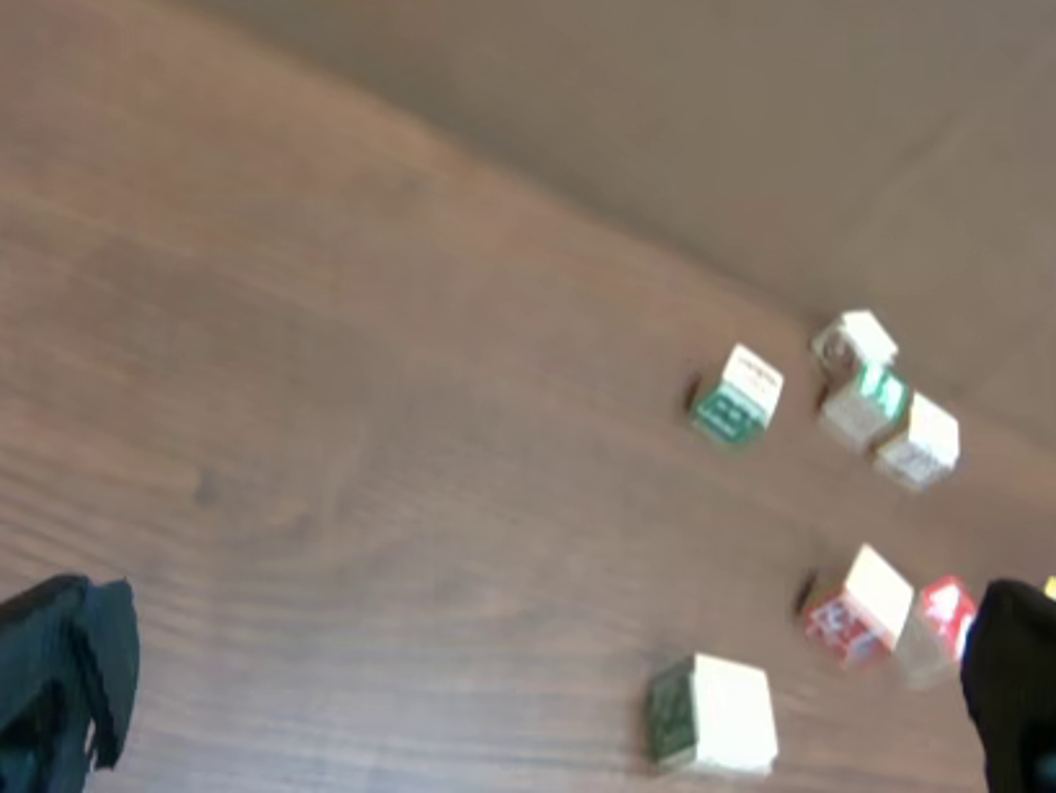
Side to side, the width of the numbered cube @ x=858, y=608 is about 4.4 cm.
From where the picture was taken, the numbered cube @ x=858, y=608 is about 34.3 cm away.
